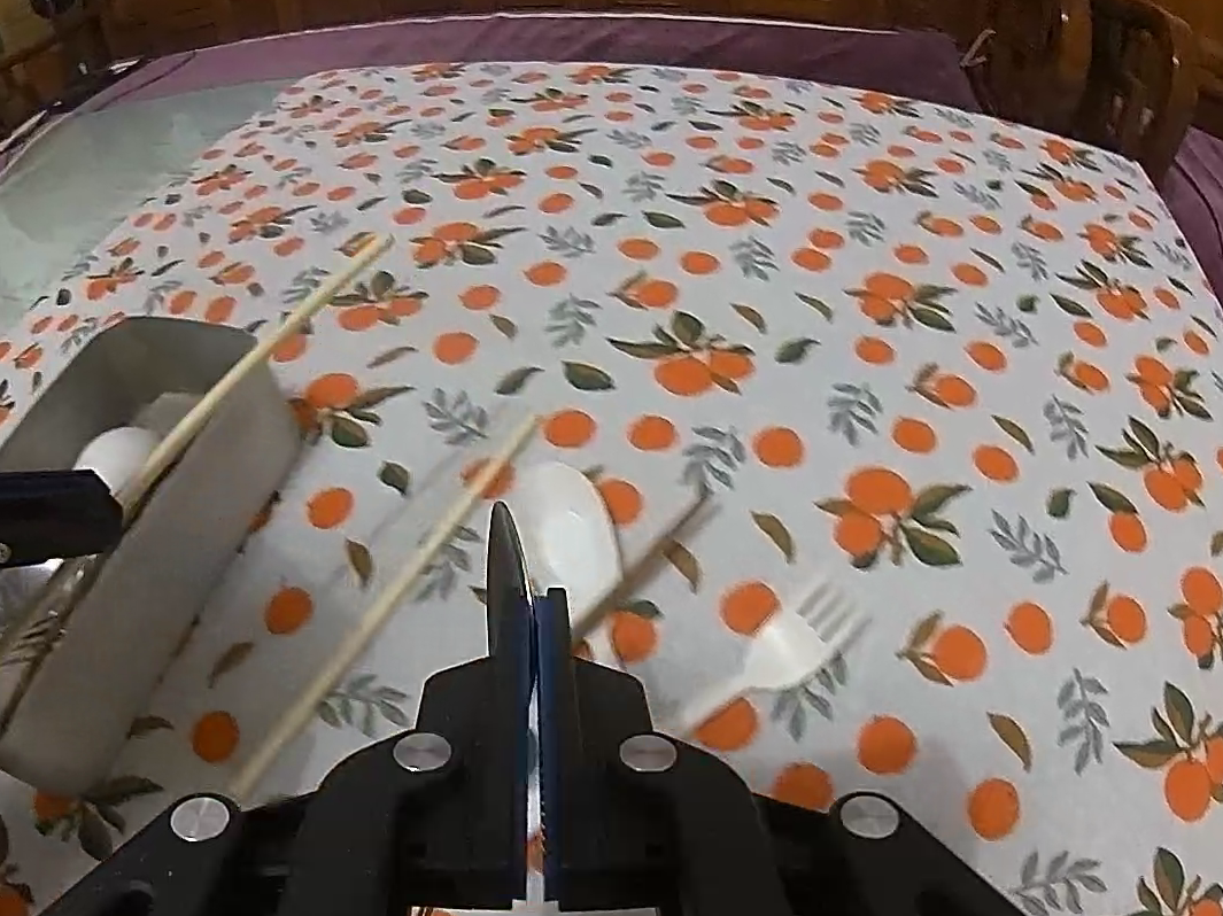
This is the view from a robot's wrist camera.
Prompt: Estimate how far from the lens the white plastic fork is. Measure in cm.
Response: 21.6 centimeters

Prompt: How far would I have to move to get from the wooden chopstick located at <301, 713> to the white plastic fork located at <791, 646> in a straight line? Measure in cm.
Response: 16.9 centimeters

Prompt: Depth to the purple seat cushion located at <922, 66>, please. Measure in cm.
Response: 79.4 centimeters

